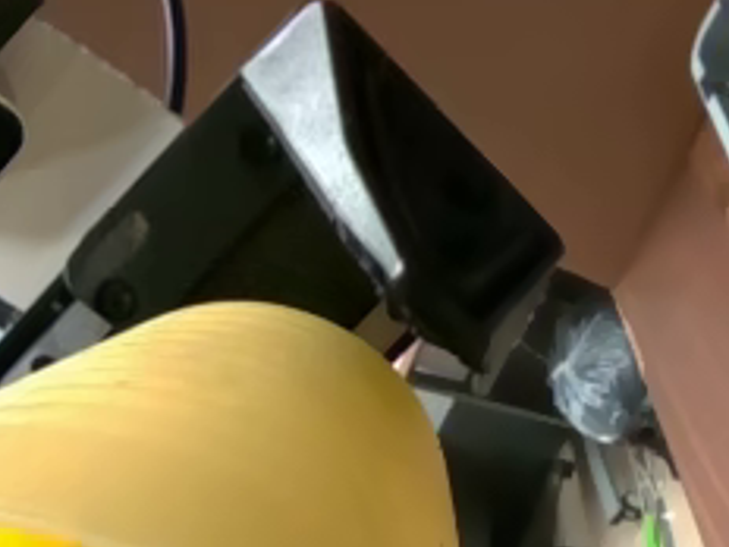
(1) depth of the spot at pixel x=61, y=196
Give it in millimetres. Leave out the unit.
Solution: 264
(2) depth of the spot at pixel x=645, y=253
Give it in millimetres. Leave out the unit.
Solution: 883
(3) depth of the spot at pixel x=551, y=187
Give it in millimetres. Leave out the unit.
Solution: 869
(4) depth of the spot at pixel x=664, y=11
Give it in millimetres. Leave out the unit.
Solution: 796
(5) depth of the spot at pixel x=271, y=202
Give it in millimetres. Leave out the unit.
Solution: 194
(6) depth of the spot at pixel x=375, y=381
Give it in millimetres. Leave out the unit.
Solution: 136
